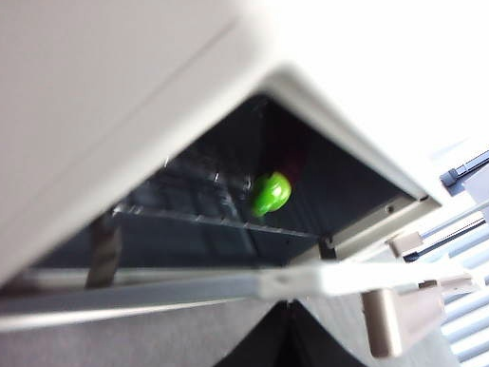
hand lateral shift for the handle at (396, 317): Right 4.4 cm
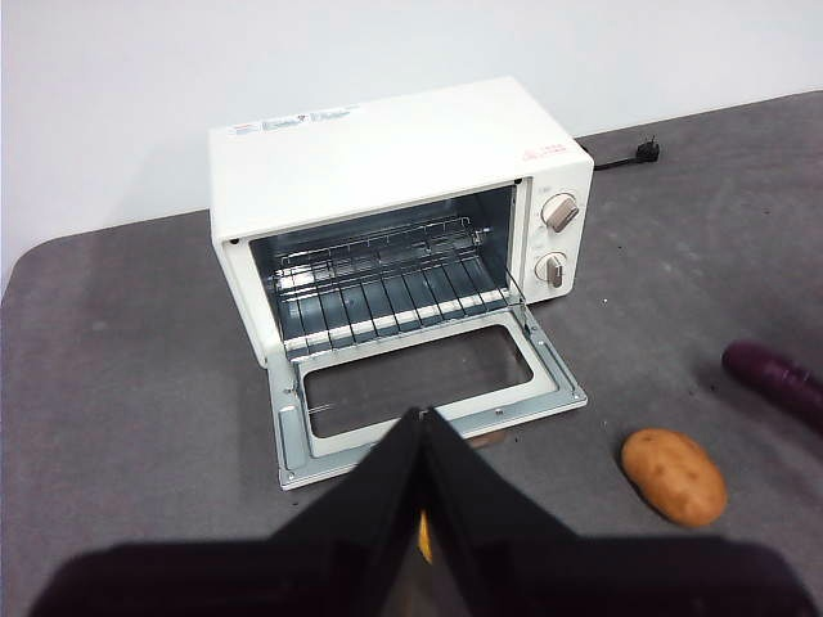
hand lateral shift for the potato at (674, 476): Right 20.5 cm
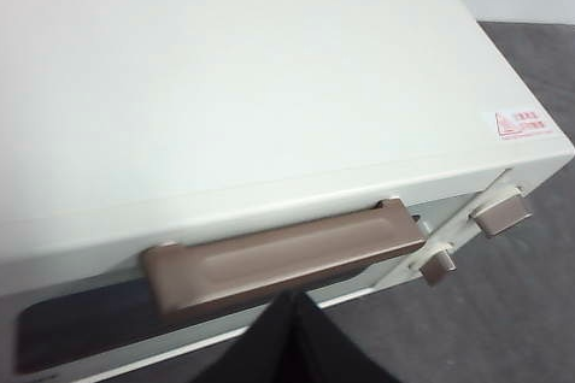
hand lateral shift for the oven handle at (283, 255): Left 0.5 cm
